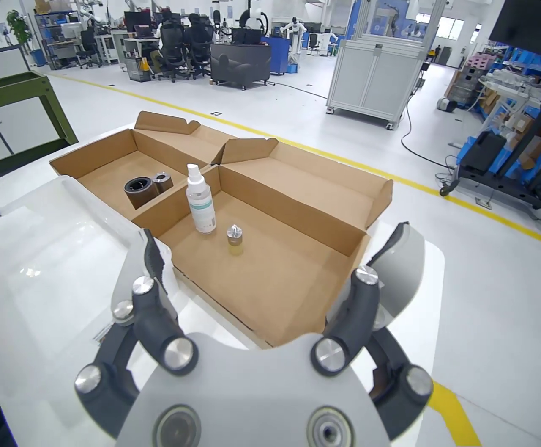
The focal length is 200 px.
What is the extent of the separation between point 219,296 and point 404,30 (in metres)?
3.029

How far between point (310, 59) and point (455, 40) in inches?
140.55

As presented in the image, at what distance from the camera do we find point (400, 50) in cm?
178.6

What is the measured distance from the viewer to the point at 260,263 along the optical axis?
345mm

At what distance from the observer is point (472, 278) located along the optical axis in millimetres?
1029

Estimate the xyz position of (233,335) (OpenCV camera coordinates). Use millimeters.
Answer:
(-42, 164, 273)

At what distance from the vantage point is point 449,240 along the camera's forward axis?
1219mm

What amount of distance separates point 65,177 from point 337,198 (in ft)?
1.680

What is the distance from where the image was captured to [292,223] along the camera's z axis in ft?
1.303

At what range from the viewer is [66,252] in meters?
0.347

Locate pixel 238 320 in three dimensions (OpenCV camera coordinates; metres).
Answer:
(-0.031, 0.127, 0.241)

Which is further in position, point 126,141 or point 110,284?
point 126,141

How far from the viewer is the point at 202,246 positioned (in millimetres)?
364

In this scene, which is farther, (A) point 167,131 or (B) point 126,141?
(A) point 167,131

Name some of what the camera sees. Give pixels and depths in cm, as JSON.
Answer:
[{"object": "small metal cylinder", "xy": [163, 181], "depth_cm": 41.4}, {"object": "spray bottle", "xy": [200, 202], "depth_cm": 33.5}, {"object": "brass fitting", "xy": [236, 241], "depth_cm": 34.3}, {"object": "dark sleeve", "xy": [137, 190], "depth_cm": 36.5}]

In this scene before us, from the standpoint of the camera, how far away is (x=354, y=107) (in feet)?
7.587

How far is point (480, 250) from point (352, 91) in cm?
198.1

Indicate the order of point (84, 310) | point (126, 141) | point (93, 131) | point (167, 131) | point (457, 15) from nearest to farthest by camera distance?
point (84, 310) < point (126, 141) < point (167, 131) < point (93, 131) < point (457, 15)
